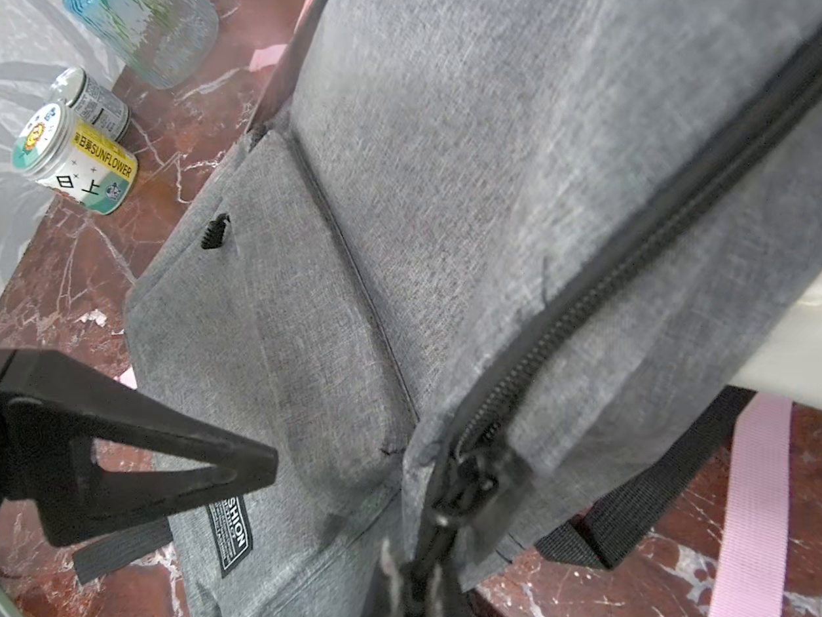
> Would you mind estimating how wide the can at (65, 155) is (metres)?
Somewhere near 0.074 m.
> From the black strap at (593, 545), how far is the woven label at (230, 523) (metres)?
It comes to 0.181 m.
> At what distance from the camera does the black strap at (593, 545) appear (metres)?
0.224 m.
